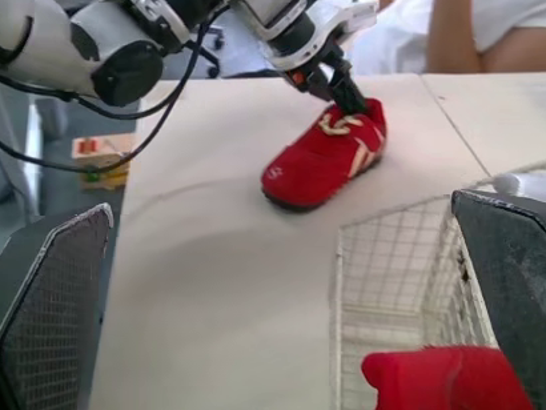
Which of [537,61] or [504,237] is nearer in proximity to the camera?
[504,237]

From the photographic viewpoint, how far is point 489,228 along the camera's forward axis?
0.09m

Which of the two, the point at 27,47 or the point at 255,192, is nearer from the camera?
the point at 27,47

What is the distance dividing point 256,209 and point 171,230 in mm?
84

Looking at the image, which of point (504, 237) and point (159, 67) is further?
point (159, 67)

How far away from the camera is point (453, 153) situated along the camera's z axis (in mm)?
587

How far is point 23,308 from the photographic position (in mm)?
64

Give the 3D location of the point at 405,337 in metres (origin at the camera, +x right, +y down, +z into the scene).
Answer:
(0.098, 0.099, 0.394)

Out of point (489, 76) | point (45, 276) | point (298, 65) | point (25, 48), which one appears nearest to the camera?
point (45, 276)

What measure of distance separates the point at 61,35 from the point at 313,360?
0.29 m

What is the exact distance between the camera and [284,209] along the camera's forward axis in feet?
1.64

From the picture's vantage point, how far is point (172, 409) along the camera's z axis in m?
0.34

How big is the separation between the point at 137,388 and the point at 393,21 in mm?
843

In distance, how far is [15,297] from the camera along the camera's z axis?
6.3 cm

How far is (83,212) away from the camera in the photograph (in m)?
0.09

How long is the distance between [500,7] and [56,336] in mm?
947

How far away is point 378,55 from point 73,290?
960 mm

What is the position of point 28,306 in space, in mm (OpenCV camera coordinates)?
(-31, 13, 65)

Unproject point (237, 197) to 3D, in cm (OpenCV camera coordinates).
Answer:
(-3.7, -0.8, 51.0)

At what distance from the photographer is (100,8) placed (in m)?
0.38

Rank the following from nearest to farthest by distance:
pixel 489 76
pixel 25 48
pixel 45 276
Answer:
pixel 45 276 < pixel 25 48 < pixel 489 76

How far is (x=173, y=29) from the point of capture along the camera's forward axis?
396 mm

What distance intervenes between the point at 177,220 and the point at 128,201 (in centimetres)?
5.8
